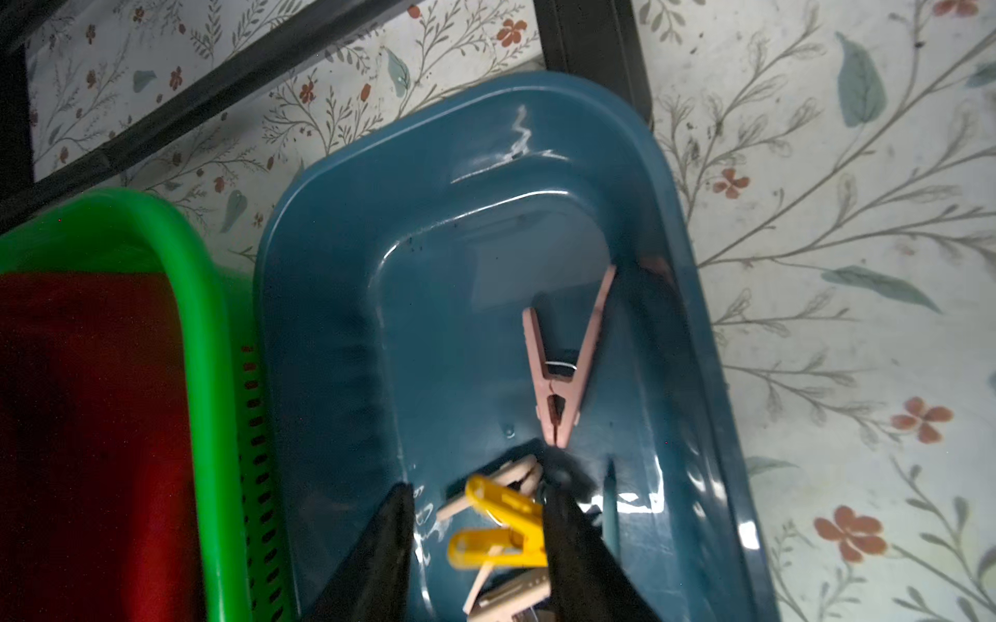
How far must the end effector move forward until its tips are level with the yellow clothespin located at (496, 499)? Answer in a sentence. The axial distance from the jaws to the yellow clothespin located at (496, 499) is 1.2 in.
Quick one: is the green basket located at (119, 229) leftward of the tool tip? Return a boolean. true
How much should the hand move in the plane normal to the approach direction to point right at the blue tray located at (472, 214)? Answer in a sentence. Aligning the claw with the blue tray located at (472, 214) in gripper coordinates takes 0.3 in to the left and 1.9 in up.
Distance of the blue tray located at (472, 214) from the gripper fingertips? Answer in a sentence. From the fingertips, the distance to the blue tray located at (472, 214) comes to 4.9 in.
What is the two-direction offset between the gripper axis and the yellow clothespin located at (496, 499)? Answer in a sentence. In the tool frame, pointing the fingers straight at the yellow clothespin located at (496, 499) calls for a shift of 0.2 in to the right and 1.5 in down.
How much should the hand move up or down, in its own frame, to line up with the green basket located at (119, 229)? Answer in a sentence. The up/down move of the end effector in its own frame that lines it up with the green basket located at (119, 229) is 1.9 in up.
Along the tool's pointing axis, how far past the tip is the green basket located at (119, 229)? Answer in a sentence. Along the gripper's pointing direction, the green basket located at (119, 229) lies ahead of the fingertips by 3.2 in.
